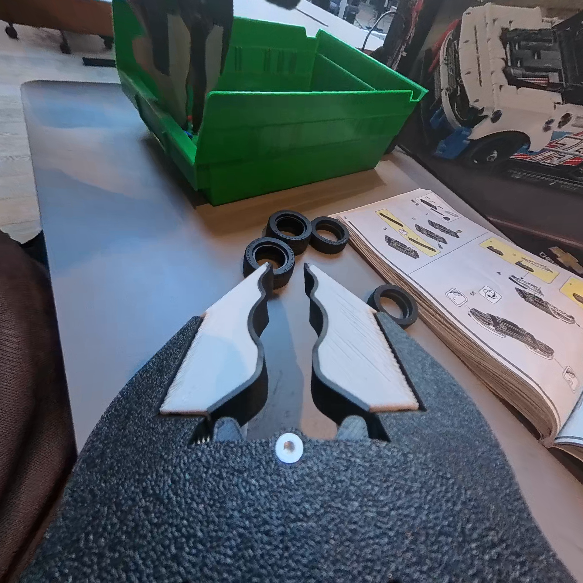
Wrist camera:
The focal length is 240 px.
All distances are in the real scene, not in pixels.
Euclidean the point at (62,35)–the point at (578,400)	346.2 cm.
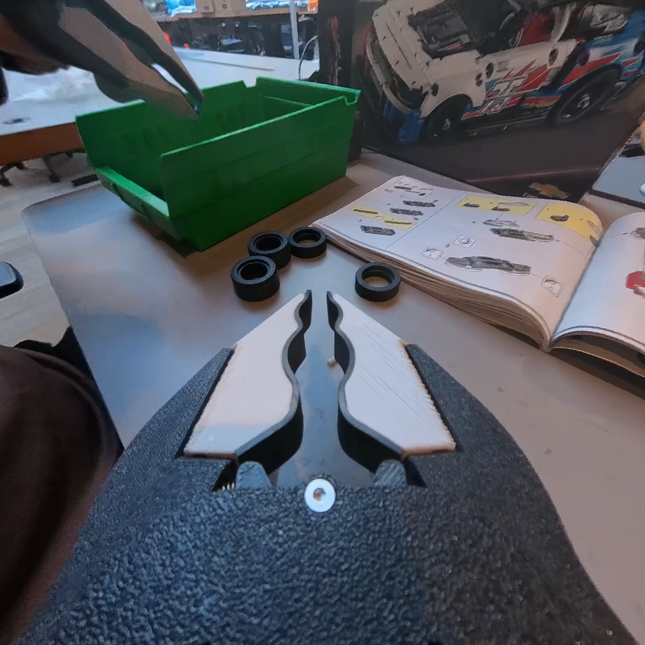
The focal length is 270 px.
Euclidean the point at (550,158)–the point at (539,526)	41.9 cm.
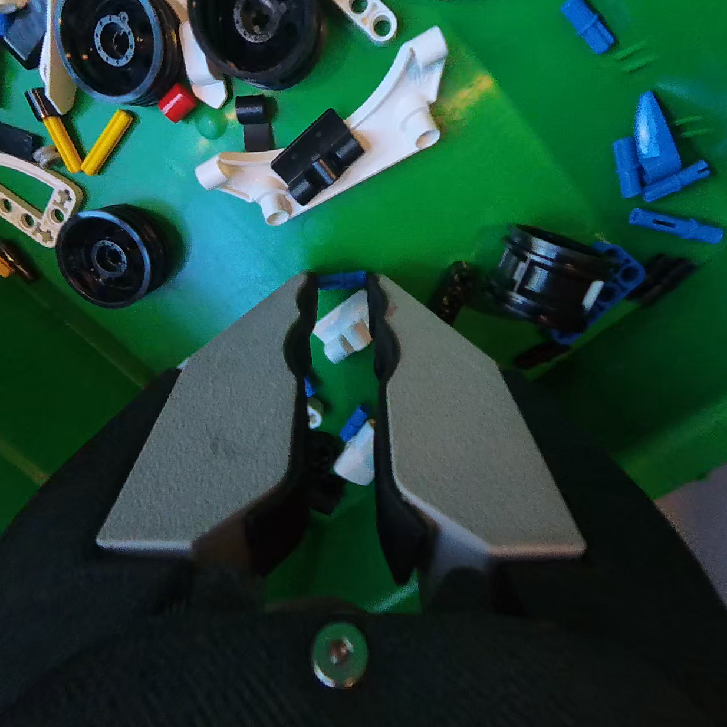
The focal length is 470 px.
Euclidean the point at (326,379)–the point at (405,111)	9.0 cm.
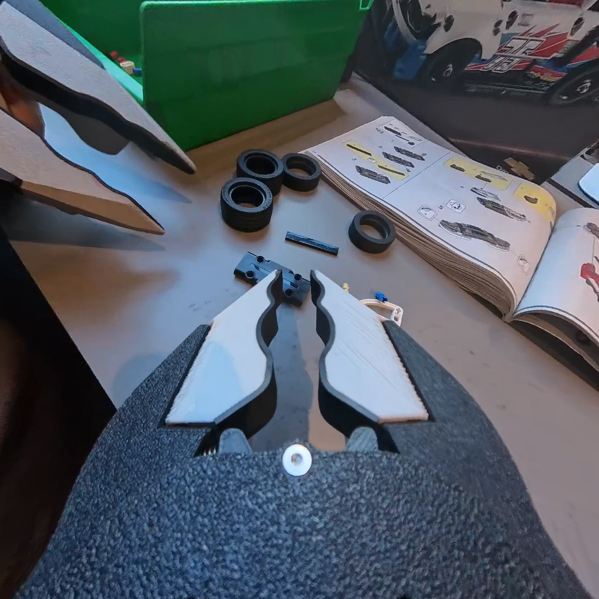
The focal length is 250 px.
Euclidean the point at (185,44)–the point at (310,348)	23.2 cm.
